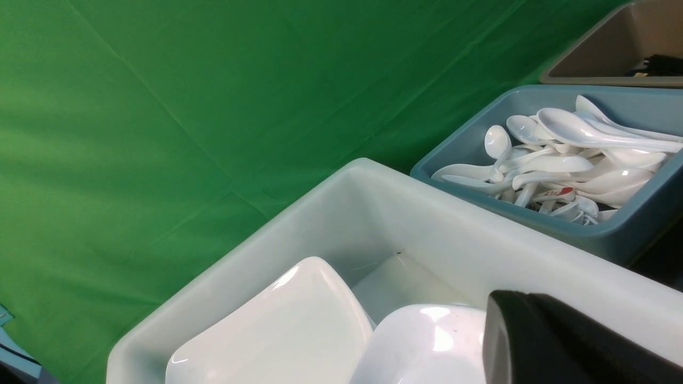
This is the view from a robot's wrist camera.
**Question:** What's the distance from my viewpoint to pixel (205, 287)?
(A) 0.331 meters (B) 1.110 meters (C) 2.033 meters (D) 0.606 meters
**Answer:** (D)

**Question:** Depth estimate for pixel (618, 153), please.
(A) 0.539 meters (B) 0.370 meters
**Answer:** (A)

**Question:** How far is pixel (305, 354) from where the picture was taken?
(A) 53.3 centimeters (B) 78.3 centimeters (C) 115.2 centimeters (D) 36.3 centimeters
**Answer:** (A)

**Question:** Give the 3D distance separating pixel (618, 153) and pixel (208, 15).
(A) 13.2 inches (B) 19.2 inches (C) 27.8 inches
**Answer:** (B)

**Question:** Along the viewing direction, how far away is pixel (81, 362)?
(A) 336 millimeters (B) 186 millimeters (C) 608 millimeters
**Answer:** (C)

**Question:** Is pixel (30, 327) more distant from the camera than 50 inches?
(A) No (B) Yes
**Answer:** (A)

